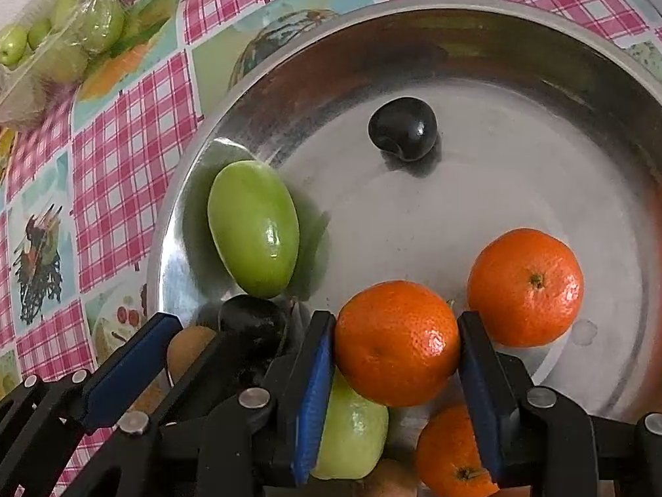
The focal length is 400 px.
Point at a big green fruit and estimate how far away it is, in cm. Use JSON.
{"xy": [253, 229], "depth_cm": 14.5}
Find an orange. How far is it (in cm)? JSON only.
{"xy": [398, 343], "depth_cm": 9.9}
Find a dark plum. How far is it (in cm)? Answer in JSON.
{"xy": [402, 128], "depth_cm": 15.3}
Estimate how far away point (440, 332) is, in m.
0.101
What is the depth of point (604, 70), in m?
0.133
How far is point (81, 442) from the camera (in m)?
0.174
